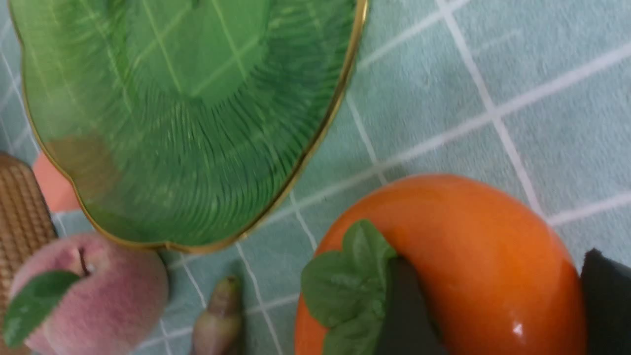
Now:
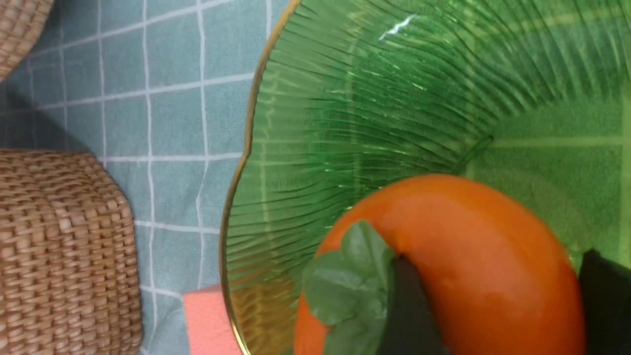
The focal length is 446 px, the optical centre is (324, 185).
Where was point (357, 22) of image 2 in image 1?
out of view
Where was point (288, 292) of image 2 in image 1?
[87, 130]
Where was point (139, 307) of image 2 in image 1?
[54, 234]
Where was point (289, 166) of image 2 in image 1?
[54, 45]
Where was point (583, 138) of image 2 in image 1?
out of view
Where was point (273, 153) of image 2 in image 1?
[38, 39]
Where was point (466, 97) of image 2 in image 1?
out of view
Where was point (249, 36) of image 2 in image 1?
out of view
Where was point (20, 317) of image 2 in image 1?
out of view
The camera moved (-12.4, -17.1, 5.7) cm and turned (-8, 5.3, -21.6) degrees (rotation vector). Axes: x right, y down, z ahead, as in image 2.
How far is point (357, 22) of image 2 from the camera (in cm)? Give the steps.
In image 1: out of view, so can't triangulate
Estimated depth ≈ 15.9 cm
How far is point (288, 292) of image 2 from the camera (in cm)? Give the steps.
In image 1: (87, 130)
Lens distortion: small
With the camera's turn undone = (87, 130) rotated by (8, -5.3, 21.6) degrees = (74, -39)
Shift in y = -39 − 292 = -331 px
Pixels from centre = -39 − 185 = -224 px
Depth = (focal length × move down − pixels from centre × move ahead) / shift = (446 × (-17.1) − (-224) × 5.7) / (-331) = (-7626.6 − (-1276.8)) / (-331) = -6349.8 / (-331) = 19.2 cm
